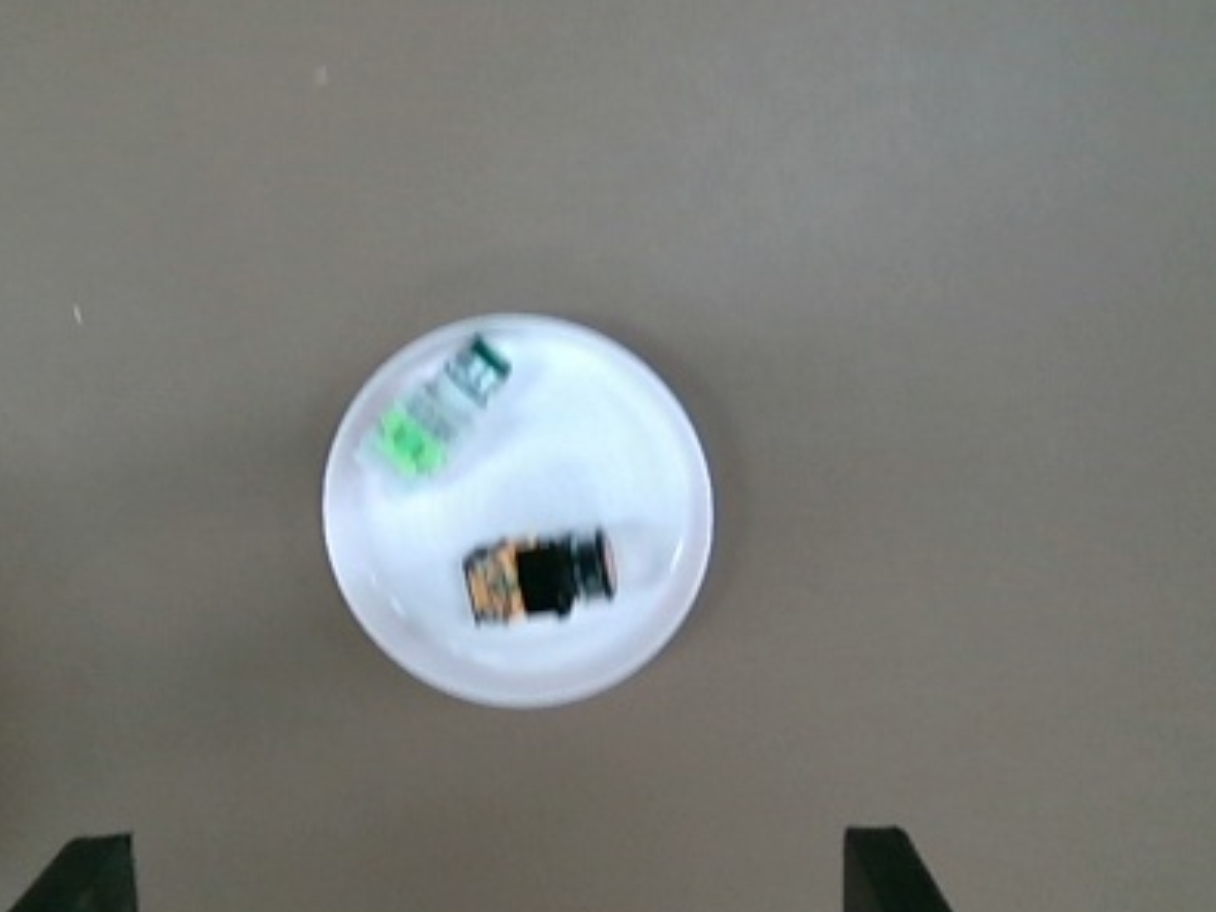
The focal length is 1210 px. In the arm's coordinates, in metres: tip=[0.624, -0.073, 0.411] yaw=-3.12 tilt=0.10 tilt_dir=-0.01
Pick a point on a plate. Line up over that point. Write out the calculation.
Plate: pixel (584, 445)
Where the gripper would land: (622, 444)
Error right in the image ≈ -0.017 m
Error up in the image ≈ -0.001 m
Image right, in the arm's axes = (cos(yaw), sin(yaw)) = (cos(-3.12), sin(-3.12)) = (-1.000, -0.022)
Image up, in the arm's axes = (-sin(yaw), cos(yaw)) = (0.022, -1.000)
Move = error right × image right + error up × image up = -0.017 × (-1.000, -0.022) + (-0.001) × (0.022, -1.000) = (0.017, 0.001) m
Goal = tip + move = (0.624, -0.073) + (0.017, 0.001) = (0.641, -0.072) m
Length of the move = √(0.017² + 0.001²) = 0.017 m
Lined up before moving (within 0.02 m)? 0.017 < 0.02, so yes
